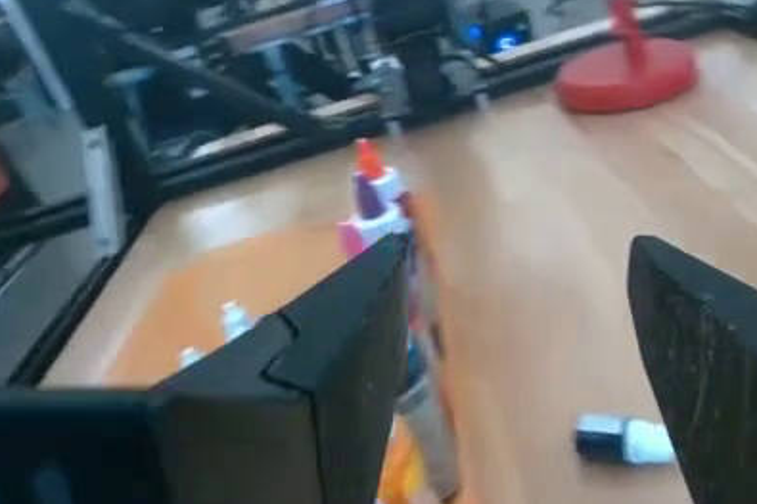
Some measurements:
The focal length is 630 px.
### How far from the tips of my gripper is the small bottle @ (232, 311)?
about 33.2 cm

